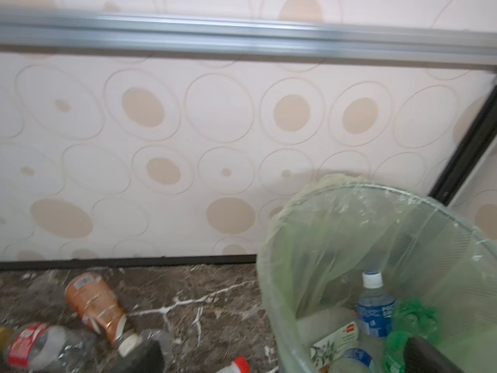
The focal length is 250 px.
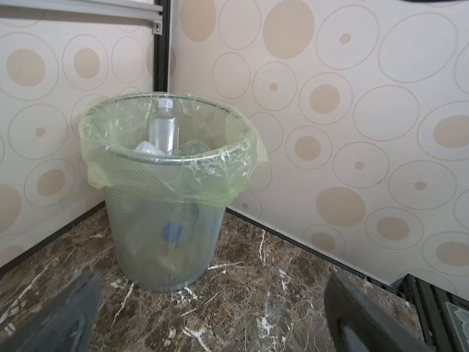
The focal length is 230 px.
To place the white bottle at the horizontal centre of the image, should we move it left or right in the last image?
right
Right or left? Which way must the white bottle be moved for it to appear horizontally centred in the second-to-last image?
left
